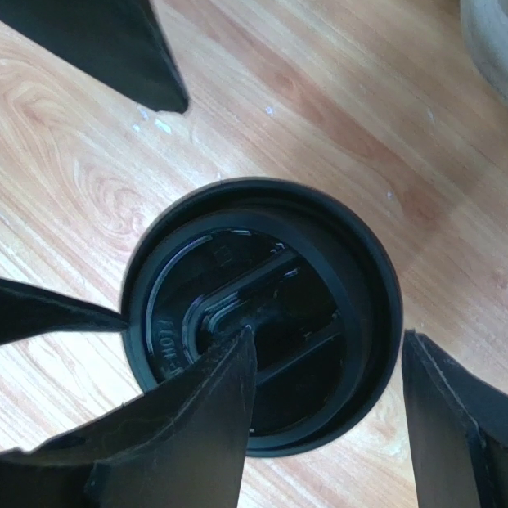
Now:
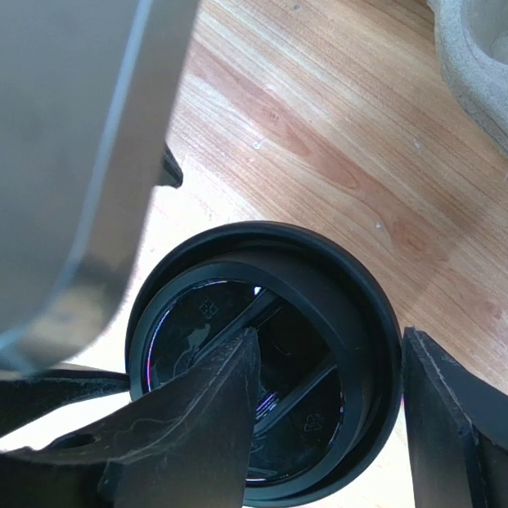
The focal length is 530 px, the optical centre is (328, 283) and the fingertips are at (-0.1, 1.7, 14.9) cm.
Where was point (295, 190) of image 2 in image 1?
[307, 156]
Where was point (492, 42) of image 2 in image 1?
out of view
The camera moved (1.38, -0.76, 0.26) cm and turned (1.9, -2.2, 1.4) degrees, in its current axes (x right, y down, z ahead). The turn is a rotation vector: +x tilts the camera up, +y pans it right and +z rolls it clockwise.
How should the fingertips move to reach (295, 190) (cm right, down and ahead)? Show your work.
Match in image 1: (307, 156)
Lens distortion: small
With the camera's turn undone = (307, 156) rotated by (-1.9, 2.2, -1.4) degrees = (325, 175)
Disparity in x = 325 - 295 = 30 px
Pixels from centre = 325 - 328 = -3 px
Depth = (focal length * move right - pixels from centre * move ahead) / disparity = (530 * 1.38 - (-3) * 0.26) / 30 = (731.4 - (-0.78)) / 30 = 732.18 / 30 = 24.4 cm
Right of the camera = (x - centre x) * depth / focal length = (295 - 328) * 24.4 / 530 = -1.5 cm
Down from the camera = (y - centre y) * depth / focal length = (190 - 283) * 24.4 / 530 = -4.3 cm
Offset = (right, down, depth) - fingertips = (-1.5, -4.3, 24.4) - (-0.1, 1.7, 14.9) = (-1.4, -6.0, 9.5) cm
Would closing now pinch that exact spot? no
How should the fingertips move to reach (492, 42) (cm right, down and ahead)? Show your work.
Match in image 1: out of view, so can't triangulate
Estimated depth ~ 19.5 cm
Right of the camera = (x - centre x) * depth / focal length = (492 - 328) * 19.5 / 530 = 6.0 cm
Down from the camera = (y - centre y) * depth / focal length = (42 - 283) * 19.5 / 530 = -8.9 cm
Offset = (right, down, depth) - fingertips = (6.0, -8.9, 19.5) - (-0.1, 1.7, 14.9) = (6.1, -10.6, 4.6) cm
Would closing now pinch that exact spot? no
